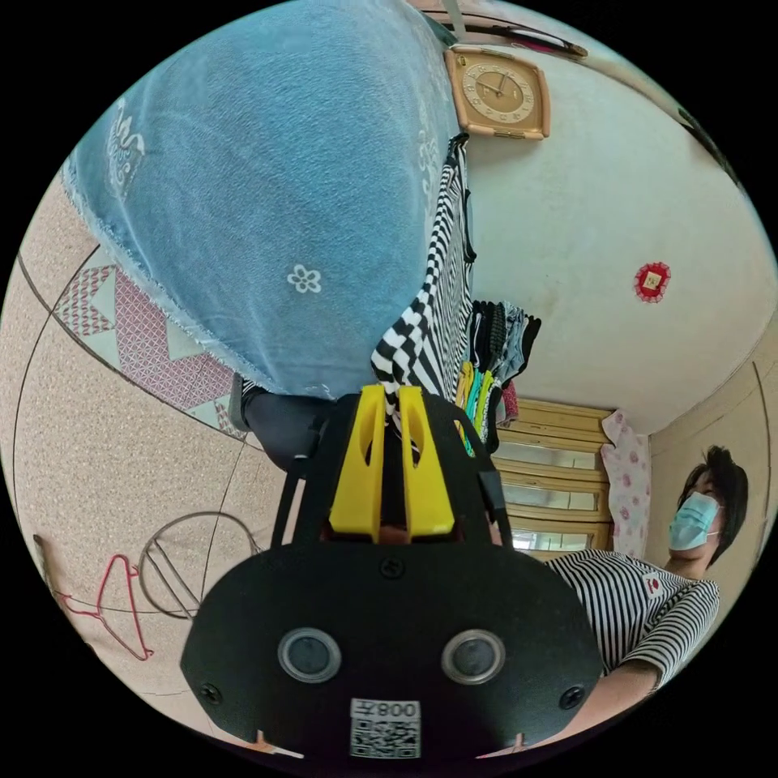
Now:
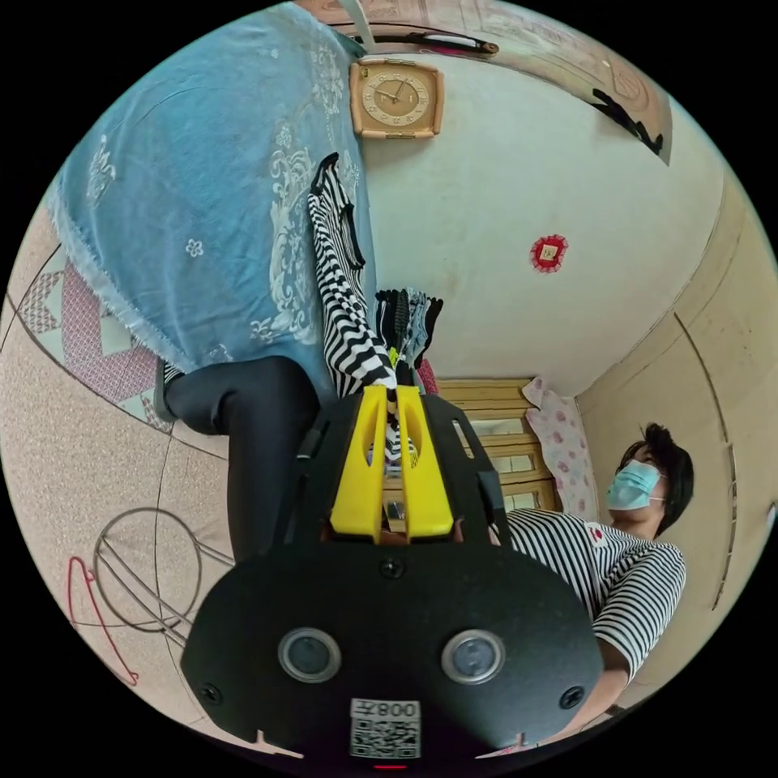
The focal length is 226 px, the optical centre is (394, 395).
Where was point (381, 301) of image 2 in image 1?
[476, 313]
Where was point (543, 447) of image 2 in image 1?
[611, 488]
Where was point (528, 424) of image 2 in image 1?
[602, 461]
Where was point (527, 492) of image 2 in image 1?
[583, 533]
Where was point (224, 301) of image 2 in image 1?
[344, 354]
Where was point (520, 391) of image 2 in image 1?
[600, 423]
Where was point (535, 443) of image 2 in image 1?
[604, 483]
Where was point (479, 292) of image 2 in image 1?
[577, 315]
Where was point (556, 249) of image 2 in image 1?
[660, 278]
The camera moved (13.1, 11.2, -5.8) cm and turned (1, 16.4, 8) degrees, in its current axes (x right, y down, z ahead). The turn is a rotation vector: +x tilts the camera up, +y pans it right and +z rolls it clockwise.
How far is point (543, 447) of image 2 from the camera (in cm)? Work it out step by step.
In image 1: (611, 488)
Lens distortion: too large to triangulate
Depth ≈ 208.2 cm
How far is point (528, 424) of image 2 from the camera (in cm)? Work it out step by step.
In image 1: (602, 461)
Lens distortion: too large to triangulate
Depth ≈ 230.3 cm
